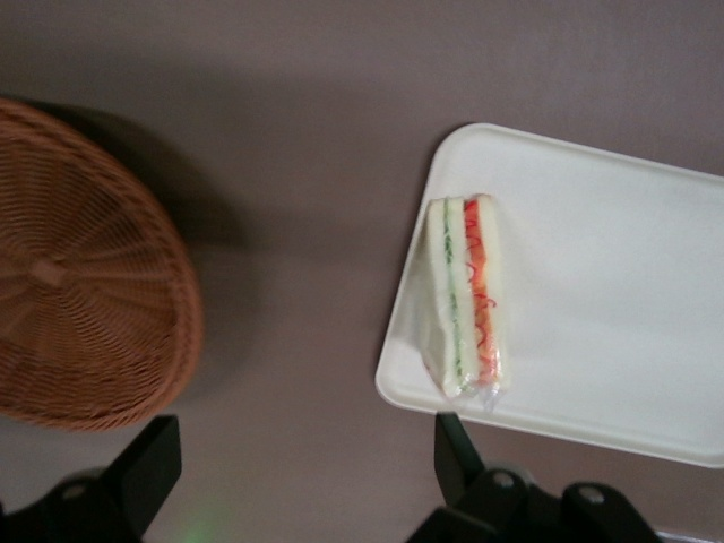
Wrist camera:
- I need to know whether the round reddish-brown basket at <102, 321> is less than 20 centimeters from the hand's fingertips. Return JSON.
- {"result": false}
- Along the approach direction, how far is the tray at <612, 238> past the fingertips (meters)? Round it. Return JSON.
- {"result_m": 0.19}
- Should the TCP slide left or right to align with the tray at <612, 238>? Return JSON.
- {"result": "right"}
